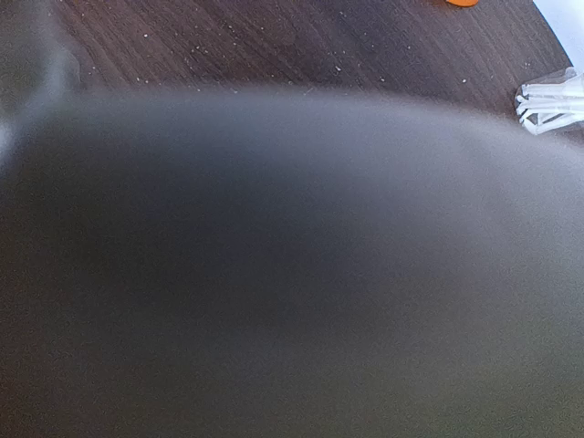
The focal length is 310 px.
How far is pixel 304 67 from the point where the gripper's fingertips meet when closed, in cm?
26.9

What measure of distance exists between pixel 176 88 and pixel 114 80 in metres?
0.07

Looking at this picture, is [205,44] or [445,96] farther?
[445,96]

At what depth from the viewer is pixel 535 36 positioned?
12.93 inches

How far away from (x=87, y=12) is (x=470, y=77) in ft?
1.46

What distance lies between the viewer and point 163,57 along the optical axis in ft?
0.82

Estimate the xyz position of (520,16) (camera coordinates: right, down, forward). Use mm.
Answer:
(348, -310, 322)

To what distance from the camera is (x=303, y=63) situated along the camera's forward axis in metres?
0.27

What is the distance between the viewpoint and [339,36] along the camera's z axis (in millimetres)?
278

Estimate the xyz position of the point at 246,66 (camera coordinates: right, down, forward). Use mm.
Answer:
(-47, -141, 265)

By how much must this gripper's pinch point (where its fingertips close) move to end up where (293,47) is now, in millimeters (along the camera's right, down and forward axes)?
(-5, -219, 179)

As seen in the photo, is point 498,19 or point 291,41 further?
point 498,19

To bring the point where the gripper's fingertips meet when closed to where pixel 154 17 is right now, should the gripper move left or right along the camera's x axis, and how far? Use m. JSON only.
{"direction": "left", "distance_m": 0.144}

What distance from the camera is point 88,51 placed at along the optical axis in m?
0.23

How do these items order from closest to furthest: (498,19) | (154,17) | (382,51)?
(154,17), (382,51), (498,19)

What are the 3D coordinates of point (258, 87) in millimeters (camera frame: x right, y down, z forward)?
(-35, -120, 268)

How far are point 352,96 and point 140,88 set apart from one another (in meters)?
0.20

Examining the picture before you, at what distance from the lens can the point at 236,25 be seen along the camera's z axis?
260 mm

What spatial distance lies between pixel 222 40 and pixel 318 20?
0.10 metres

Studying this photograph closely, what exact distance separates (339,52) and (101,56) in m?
0.24

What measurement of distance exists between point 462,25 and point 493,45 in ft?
0.18

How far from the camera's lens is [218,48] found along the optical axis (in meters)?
0.26

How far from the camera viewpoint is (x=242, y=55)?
26.4 centimetres

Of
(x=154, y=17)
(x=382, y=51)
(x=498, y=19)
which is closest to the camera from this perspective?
(x=154, y=17)

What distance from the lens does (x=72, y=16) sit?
22.7cm

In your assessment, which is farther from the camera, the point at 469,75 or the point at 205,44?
the point at 469,75
